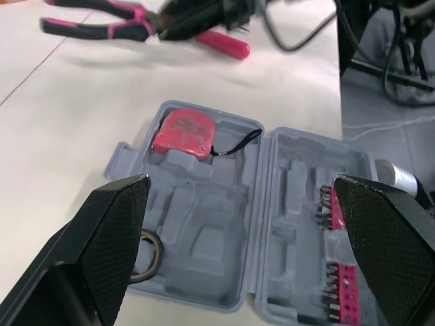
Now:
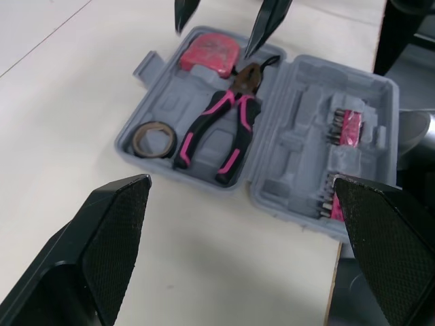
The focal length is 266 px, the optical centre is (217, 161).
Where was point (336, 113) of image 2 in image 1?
[321, 190]
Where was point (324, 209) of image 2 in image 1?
[332, 310]
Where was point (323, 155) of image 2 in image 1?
[318, 241]
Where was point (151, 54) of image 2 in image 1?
[120, 147]
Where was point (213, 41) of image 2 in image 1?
[186, 118]
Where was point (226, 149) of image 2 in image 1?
[219, 251]
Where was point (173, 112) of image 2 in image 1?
[154, 212]
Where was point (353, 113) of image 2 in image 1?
hidden
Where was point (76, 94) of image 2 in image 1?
[31, 197]
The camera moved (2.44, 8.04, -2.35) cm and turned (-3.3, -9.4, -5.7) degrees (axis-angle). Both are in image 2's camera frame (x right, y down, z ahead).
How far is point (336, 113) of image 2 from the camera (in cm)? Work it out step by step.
In image 1: (321, 190)
Lens distortion: small
Without the rotation = (321, 190) rotated by (3.3, 9.4, 5.7) degrees = (371, 190)
Disparity in y = 190 - 113 = 77 px
Pixels from centre = 190 - 161 = 29 px
Depth = (focal length * move down - pixels from centre * move ahead) / disparity = (266 * 8.04 - 29 * (-2.35)) / 77 = (2138.64 - (-68.15)) / 77 = 2206.79 / 77 = 28.7 cm
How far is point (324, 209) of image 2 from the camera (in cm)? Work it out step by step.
In image 1: (332, 310)
Lens distortion: small
Without the rotation = (332, 310) rotated by (3.3, 9.4, 5.7) degrees = (367, 315)
Disparity in y = 315 - 209 = 106 px
Pixels from centre = 315 - 161 = 154 px
Depth = (focal length * move down - pixels from centre * move ahead) / disparity = (266 * 8.04 - 154 * (-2.35)) / 106 = (2138.64 - (-361.9)) / 106 = 2500.54 / 106 = 23.6 cm
